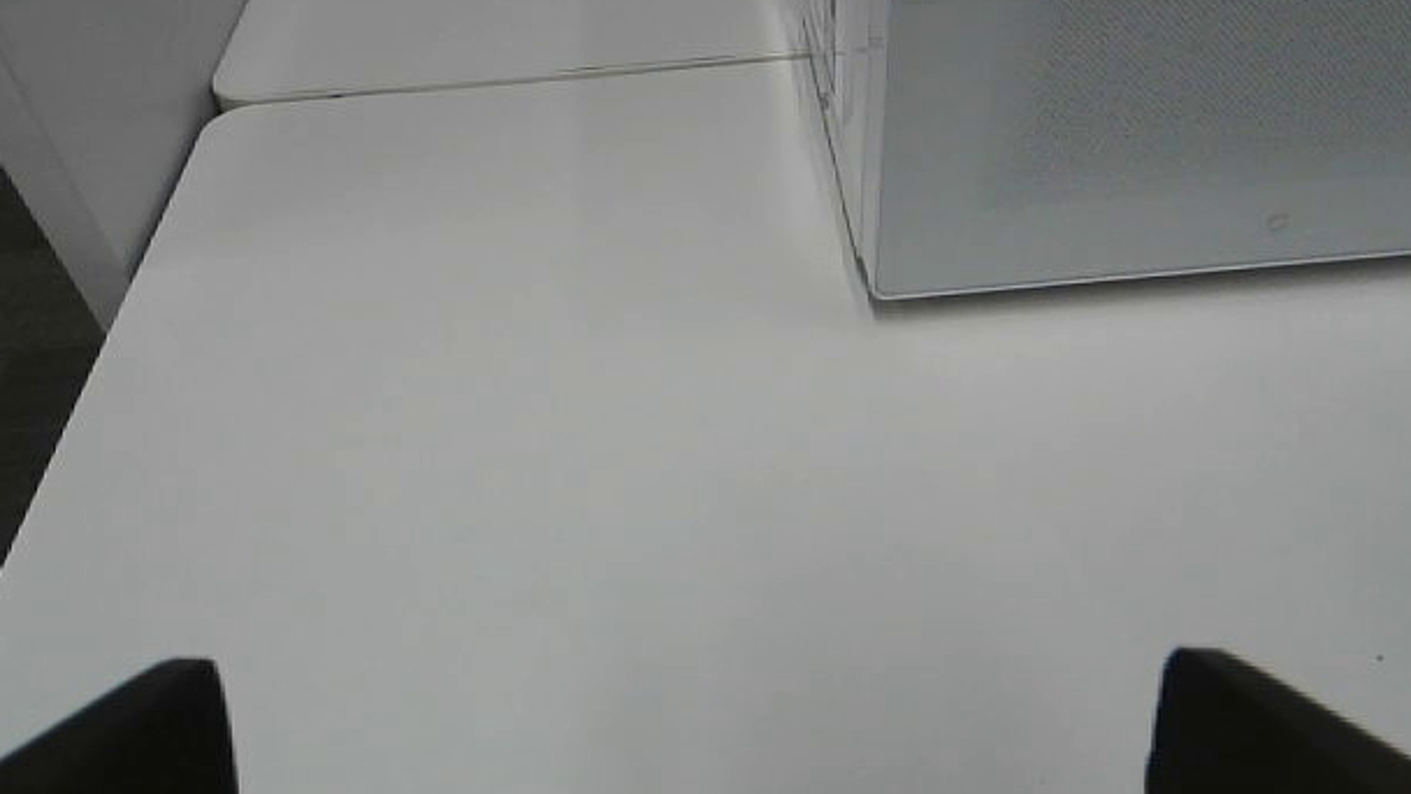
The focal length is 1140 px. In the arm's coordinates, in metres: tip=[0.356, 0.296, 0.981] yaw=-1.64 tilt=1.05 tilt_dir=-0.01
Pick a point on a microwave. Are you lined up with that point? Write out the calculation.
Microwave: pixel (1061, 105)
Where the gripper would land if lowered straight down: below the image
Gap right in the image ≈ 0.129 m
Gap up in the image ≈ 0.332 m
Image right, in the arm's axes = (cos(yaw), sin(yaw)) = (cos(-1.64), sin(-1.64)) = (-0.069, -0.998)
Image up, in the arm's axes = (-sin(yaw), cos(yaw)) = (0.998, -0.069)
Move = gap right × image right + gap up × image up = 0.129 × (-0.069, -0.998) + 0.332 × (0.998, -0.069) = (0.322, -0.152) m
Goal = tip + move = (0.356, 0.296) + (0.322, -0.152) = (0.678, 0.144) m
Distance to move = √(0.322² + (-0.152)²) = 0.356 m
Lined up (within 0.02 m)? 0.356 ≥ 0.02, so no
